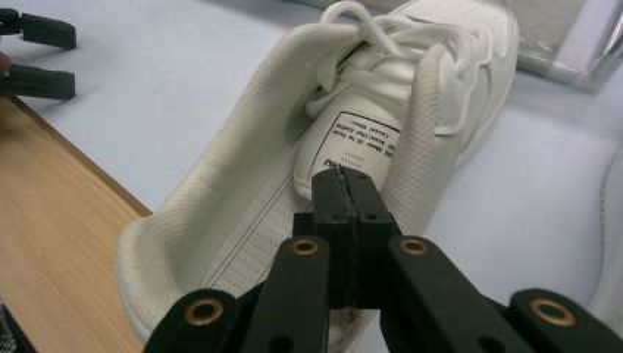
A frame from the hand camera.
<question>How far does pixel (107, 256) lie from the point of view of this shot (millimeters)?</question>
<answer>207</answer>
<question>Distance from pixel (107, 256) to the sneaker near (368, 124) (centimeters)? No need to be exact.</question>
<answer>19</answer>
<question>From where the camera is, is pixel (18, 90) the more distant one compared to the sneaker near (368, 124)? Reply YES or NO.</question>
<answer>YES</answer>
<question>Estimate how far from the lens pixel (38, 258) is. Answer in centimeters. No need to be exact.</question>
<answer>21</answer>
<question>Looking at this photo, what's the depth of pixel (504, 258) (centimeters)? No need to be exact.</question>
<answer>16</answer>
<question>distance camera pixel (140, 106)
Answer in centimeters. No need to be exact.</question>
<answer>26</answer>
